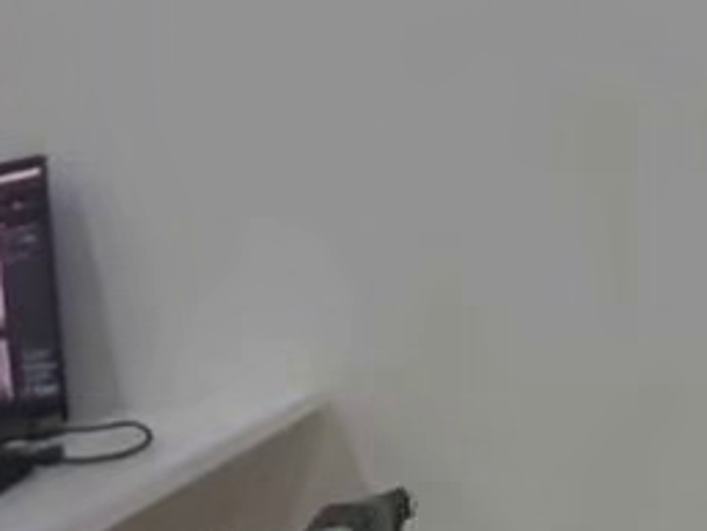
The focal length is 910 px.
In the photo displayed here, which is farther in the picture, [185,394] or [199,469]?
[185,394]

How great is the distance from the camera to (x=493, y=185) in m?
0.785

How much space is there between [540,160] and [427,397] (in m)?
0.236

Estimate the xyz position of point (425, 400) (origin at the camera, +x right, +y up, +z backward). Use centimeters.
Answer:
(6.6, -12.2, -82.5)

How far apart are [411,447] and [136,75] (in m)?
0.448

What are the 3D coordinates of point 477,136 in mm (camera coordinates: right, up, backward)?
(108, 112, -789)

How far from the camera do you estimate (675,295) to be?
0.716 meters

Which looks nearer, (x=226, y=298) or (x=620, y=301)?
(x=620, y=301)

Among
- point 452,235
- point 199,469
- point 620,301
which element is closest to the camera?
point 199,469

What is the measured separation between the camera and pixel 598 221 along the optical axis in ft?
2.439

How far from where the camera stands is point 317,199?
0.863 meters

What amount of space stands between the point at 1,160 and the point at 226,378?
0.336 metres

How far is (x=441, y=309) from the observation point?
2.668 feet

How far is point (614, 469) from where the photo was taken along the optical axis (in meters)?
0.749

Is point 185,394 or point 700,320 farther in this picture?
point 185,394

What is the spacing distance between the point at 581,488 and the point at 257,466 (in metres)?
0.319

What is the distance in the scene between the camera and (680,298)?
0.714m

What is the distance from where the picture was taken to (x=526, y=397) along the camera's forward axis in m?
0.781

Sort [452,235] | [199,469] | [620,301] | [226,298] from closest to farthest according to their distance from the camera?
[199,469] < [620,301] < [452,235] < [226,298]

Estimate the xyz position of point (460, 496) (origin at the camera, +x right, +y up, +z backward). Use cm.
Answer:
(9.7, -20.9, -81.5)

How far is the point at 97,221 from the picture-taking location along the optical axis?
976mm

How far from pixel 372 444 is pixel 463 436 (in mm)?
90

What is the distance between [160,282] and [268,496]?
23.4 cm
